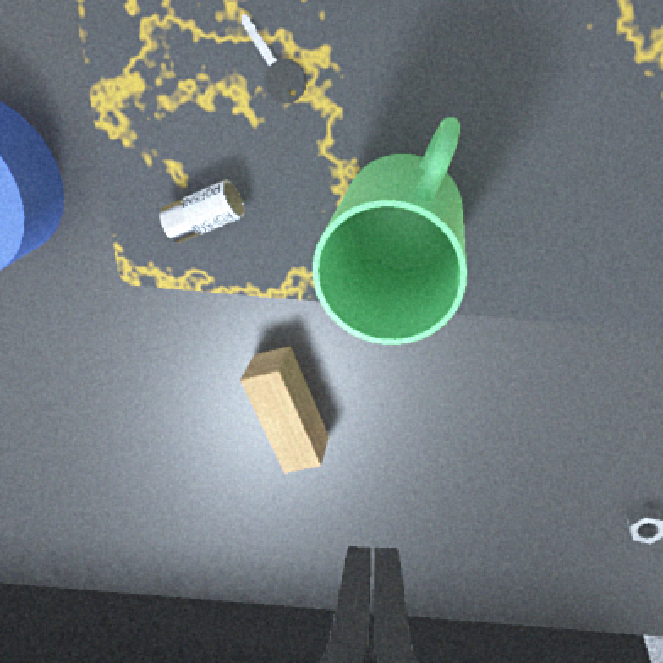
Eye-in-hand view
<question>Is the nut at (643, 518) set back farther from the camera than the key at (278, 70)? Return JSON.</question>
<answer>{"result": true}</answer>
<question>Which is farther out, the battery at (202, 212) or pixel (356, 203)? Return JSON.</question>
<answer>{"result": "battery at (202, 212)"}</answer>
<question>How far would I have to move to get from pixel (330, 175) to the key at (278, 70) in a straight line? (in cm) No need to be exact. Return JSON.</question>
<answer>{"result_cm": 7}</answer>
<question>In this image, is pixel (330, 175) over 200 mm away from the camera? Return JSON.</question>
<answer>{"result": true}</answer>
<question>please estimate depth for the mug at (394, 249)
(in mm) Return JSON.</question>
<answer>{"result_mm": 432}</answer>
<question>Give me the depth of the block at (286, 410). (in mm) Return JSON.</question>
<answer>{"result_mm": 468}</answer>
